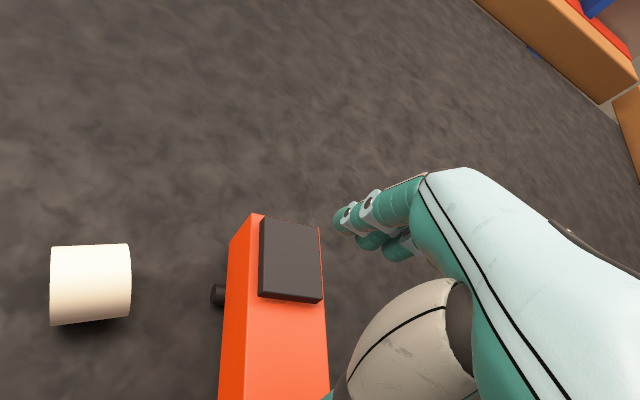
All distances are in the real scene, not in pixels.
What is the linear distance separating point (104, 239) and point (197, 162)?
0.545 feet

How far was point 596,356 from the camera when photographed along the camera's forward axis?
0.209 feet

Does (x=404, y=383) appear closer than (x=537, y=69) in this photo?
Yes

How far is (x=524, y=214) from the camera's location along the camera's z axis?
0.103m

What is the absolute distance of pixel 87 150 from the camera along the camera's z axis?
49.7 cm

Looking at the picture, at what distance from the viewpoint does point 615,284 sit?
7.3 cm

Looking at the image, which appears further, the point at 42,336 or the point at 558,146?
the point at 558,146

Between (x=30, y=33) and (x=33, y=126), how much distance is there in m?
0.152

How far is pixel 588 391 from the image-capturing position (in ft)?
0.203

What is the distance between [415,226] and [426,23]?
3.991 ft

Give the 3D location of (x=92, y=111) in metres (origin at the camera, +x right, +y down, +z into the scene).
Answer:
(-0.304, -0.118, 0.524)

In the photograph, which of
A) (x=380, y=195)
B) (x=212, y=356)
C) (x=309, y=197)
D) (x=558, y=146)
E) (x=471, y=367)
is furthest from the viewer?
(x=558, y=146)

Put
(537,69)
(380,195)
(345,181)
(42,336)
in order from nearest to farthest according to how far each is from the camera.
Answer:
(380,195) < (42,336) < (345,181) < (537,69)

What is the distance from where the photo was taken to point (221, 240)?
532 millimetres

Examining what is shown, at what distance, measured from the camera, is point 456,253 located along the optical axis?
102 millimetres

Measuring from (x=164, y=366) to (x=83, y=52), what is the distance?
0.444 m

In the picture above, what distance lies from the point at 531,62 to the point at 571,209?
2.239 ft

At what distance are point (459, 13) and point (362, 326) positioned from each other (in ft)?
3.951

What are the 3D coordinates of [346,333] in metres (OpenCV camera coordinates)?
(0.038, 0.192, 0.563)

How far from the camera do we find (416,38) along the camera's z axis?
1100mm

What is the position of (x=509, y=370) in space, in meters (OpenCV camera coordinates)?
(0.035, 0.031, 0.072)

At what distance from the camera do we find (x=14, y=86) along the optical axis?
1.599 feet
